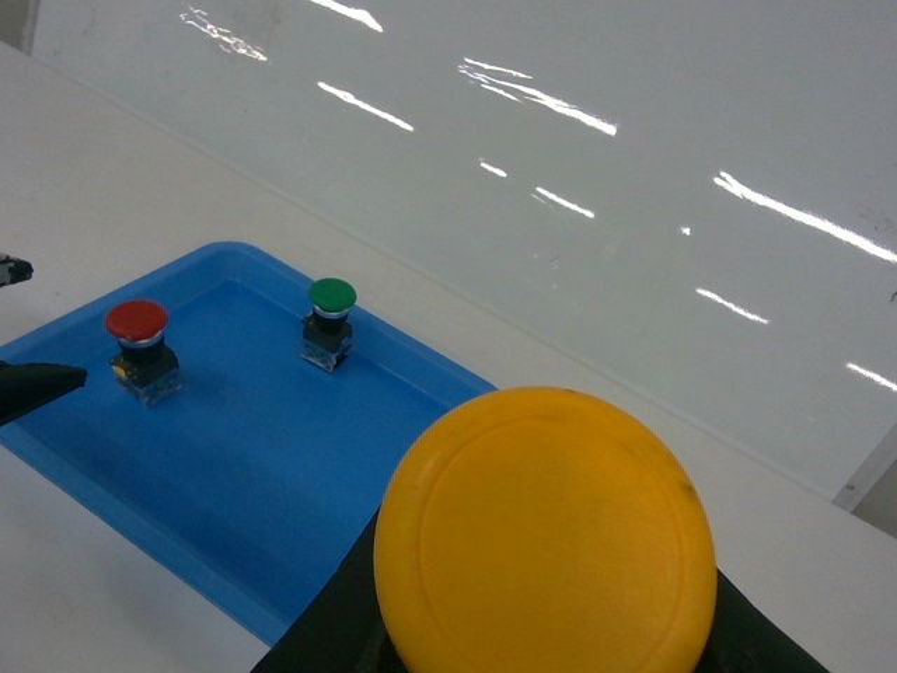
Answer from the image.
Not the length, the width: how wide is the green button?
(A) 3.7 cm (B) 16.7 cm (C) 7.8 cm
A
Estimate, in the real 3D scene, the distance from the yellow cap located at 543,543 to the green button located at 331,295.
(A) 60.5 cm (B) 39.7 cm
B
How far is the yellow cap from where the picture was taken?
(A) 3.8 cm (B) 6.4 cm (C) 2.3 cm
B
